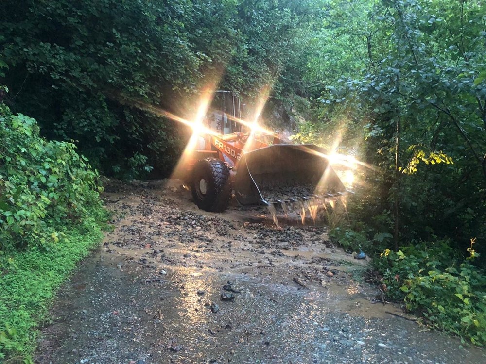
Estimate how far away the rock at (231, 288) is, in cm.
381.9
